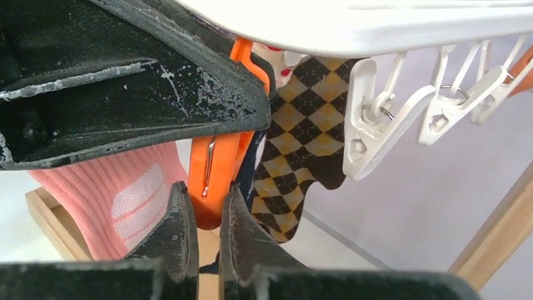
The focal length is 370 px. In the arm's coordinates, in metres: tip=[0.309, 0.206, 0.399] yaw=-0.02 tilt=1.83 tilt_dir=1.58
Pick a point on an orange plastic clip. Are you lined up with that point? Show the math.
Orange plastic clip: at (220, 158)
Spot straight below the gripper: (211, 190)
Offset right in the picture ≈ -0.001 m
Offset up in the picture ≈ -0.018 m, ignoring height (the point only appears above the landing spot because of the viewpoint)
Picture right, in the arm's axes = (cos(yaw), sin(yaw)) = (cos(-0.02), sin(-0.02)) = (1.000, -0.020)
Picture up, in the arm's axes = (-sin(yaw), cos(yaw)) = (0.020, 1.000)
Move = offset right × picture right + offset up × picture up = -0.001 × (1.000, -0.020) + (-0.018) × (0.020, 1.000) = (-0.001, -0.018) m
New position = tip + move = (0.309, 0.206) + (-0.001, -0.018) = (0.308, 0.188) m
Distance to move = √((-0.001)² + (-0.018)²) = 0.018 m
Lined up (within 0.02 m)? 0.018 < 0.02, so yes
